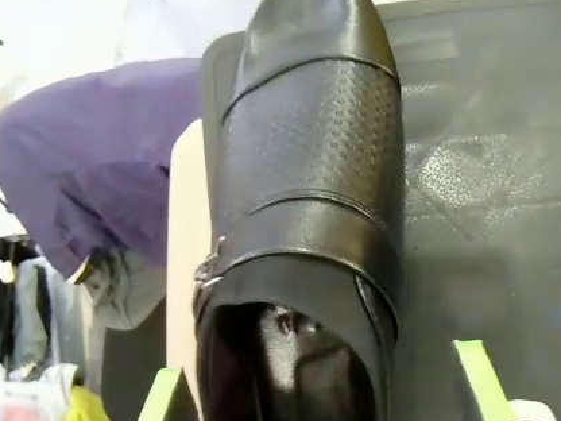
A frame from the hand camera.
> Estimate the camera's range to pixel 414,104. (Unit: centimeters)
I'd estimate 22.9 centimeters.
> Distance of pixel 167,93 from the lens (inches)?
I'd estimate 24.8 inches.
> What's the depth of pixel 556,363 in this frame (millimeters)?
It's about 204 millimeters away.
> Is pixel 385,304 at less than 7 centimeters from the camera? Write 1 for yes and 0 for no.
0
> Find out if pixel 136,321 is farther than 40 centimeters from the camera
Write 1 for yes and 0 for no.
1
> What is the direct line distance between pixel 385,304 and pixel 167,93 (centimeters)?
Roughly 54.1 centimeters in a straight line.
